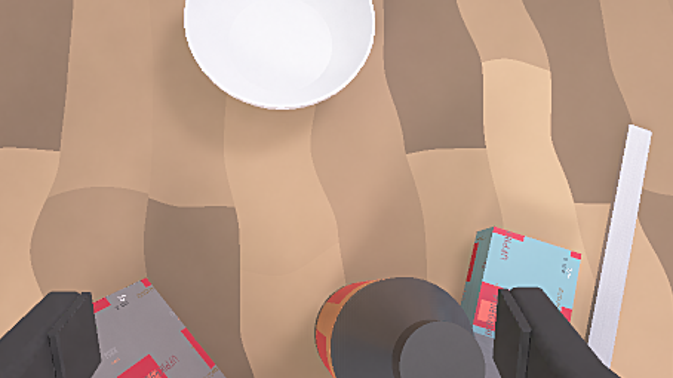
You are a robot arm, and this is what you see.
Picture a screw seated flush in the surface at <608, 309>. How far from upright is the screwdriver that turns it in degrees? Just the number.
0
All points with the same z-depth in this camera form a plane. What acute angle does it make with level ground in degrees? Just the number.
12
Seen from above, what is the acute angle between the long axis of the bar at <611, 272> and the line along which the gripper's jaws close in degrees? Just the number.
71
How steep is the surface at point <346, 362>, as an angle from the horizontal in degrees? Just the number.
62
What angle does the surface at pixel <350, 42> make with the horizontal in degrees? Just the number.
52
